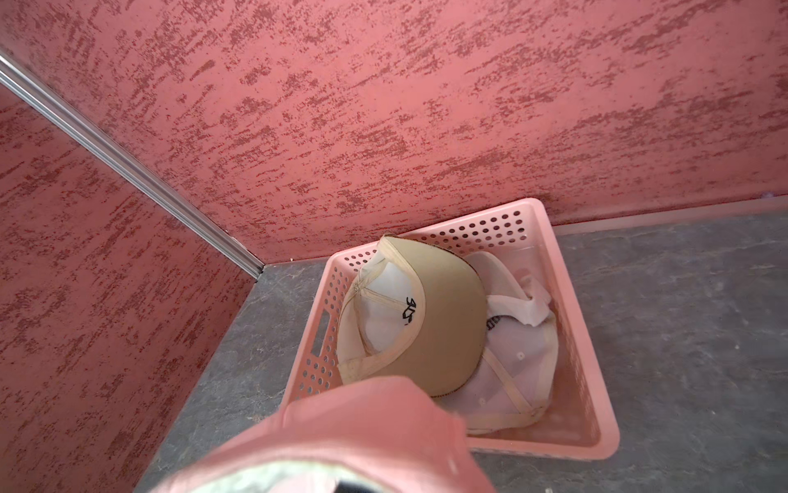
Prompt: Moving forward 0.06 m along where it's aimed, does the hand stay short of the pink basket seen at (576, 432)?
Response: yes

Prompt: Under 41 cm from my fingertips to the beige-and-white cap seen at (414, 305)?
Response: yes

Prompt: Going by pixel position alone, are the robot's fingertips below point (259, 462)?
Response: No.

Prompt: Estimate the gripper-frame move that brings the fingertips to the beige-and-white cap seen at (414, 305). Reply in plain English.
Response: In the end effector's frame, the offset from the fingertips to the beige-and-white cap seen at (414, 305) is 3.5 cm right, 17.4 cm down and 26.5 cm forward.

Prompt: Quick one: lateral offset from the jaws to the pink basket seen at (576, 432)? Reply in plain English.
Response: Lining my fingers up with the pink basket seen at (576, 432) takes a sideways move of 17.3 cm right.

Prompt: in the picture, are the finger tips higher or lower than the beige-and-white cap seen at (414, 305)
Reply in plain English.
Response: The finger tips are lower in the picture.

